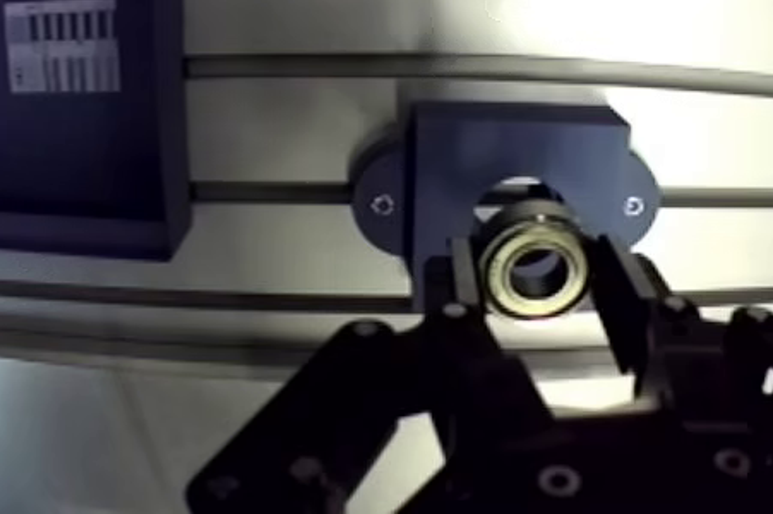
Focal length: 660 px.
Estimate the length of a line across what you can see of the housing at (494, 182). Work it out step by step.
Physical size ≈ 10.4 cm
Edges: (357, 225), (628, 141)
Size in pixels = √((628 - 357)² + (225 - 141)²) = 284 px
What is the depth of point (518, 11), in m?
0.225
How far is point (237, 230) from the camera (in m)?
0.256
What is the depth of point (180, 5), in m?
0.217
